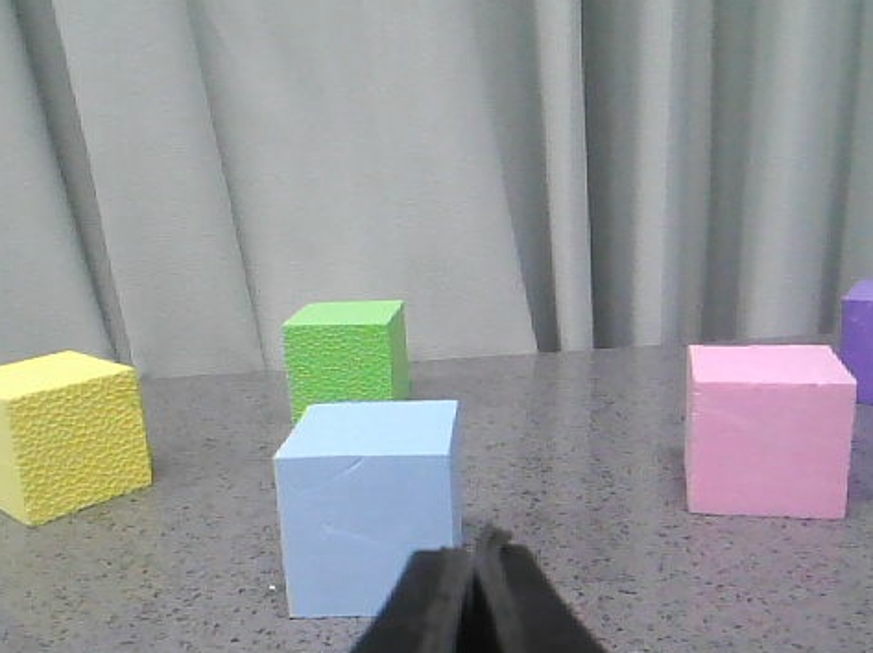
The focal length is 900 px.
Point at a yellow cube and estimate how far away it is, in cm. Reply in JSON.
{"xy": [52, 436], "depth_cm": 40.3}
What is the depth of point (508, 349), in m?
0.654
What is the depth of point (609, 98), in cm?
63.6
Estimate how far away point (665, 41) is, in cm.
61.1
